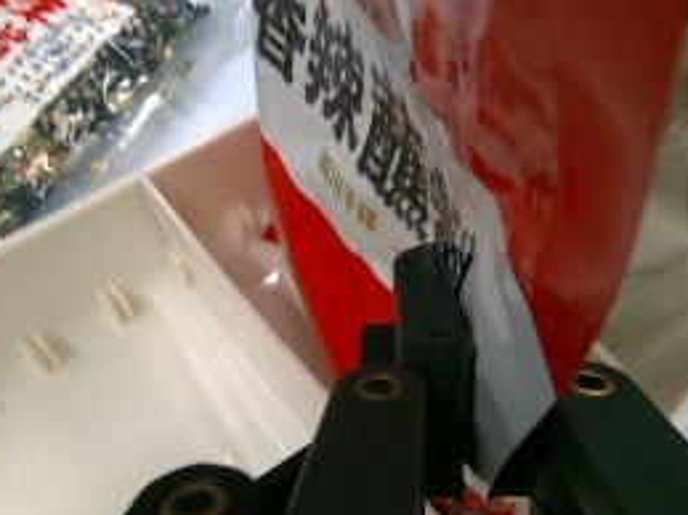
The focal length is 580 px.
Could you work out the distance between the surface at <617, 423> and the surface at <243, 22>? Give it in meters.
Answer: 0.260 m.
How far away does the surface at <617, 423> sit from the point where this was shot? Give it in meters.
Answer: 0.062 m.
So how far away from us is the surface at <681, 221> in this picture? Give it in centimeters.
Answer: 12.2 cm.
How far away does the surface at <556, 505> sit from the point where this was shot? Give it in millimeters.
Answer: 69 mm.
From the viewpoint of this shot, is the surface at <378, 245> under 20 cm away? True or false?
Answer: True.
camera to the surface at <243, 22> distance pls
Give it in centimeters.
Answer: 27.4 cm.
